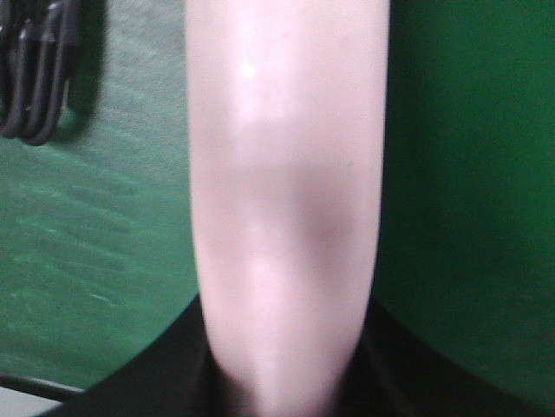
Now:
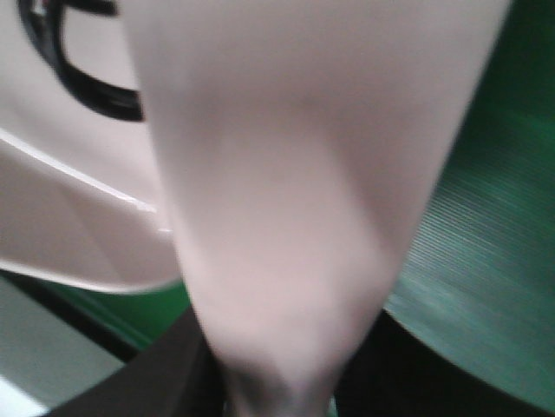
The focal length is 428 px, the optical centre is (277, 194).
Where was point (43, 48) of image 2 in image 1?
out of view
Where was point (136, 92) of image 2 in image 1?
out of view
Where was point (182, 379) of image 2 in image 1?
on the gripper
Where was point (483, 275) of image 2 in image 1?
[84, 176]
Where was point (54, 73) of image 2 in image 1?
out of view
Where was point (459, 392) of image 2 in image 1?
on the gripper
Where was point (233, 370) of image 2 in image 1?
on the gripper
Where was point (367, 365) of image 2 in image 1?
on the gripper
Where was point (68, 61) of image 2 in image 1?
out of view
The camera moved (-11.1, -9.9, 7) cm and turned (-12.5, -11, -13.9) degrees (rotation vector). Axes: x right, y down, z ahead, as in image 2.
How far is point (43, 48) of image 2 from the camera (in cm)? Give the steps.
Match in image 1: out of view, so can't triangulate
Depth by eye: about 16.9 cm
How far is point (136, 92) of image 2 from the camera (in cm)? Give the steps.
Match in image 1: out of view, so can't triangulate
Depth by eye: about 15.5 cm
